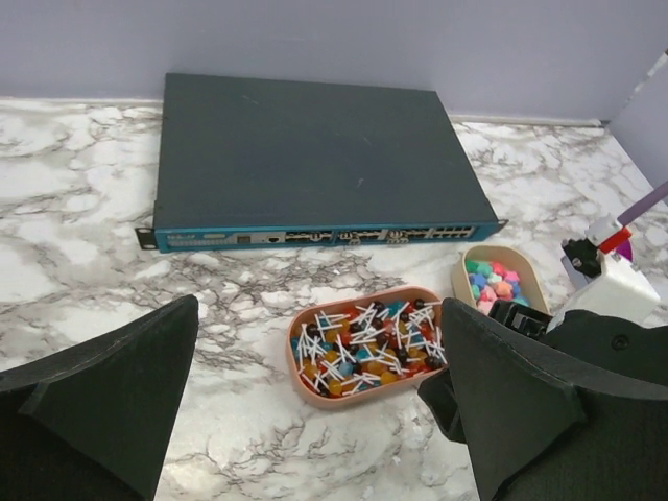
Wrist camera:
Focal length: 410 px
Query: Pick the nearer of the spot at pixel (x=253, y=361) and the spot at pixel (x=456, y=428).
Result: the spot at pixel (x=456, y=428)
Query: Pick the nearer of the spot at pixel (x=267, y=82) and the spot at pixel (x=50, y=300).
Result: the spot at pixel (x=50, y=300)
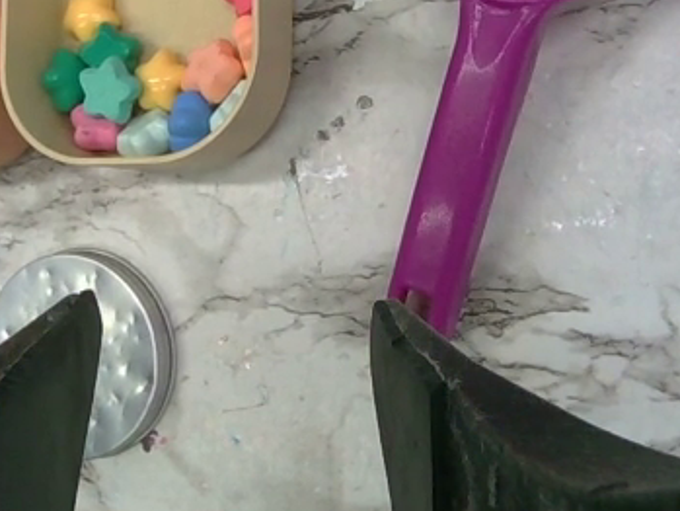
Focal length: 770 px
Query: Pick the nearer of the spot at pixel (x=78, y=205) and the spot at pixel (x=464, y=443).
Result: the spot at pixel (x=464, y=443)
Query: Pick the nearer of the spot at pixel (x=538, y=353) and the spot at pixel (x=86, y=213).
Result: the spot at pixel (x=538, y=353)
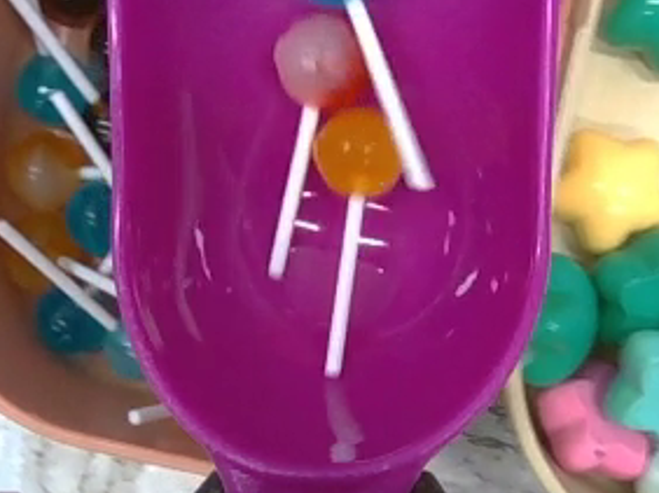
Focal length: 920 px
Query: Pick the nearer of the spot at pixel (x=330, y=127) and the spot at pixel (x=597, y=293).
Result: the spot at pixel (x=330, y=127)
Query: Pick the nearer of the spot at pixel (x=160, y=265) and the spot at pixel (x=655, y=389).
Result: the spot at pixel (x=160, y=265)
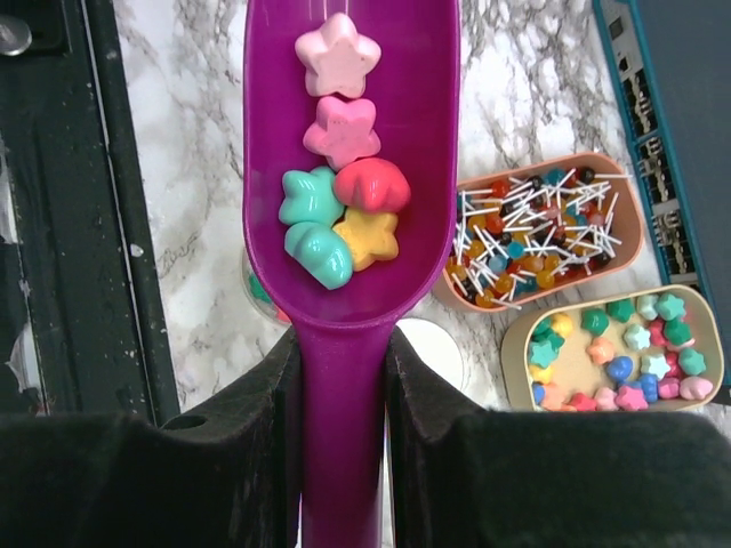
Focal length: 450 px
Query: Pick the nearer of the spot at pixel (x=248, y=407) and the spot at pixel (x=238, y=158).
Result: the spot at pixel (x=248, y=407)
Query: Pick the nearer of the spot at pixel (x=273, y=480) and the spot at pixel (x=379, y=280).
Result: the spot at pixel (x=273, y=480)
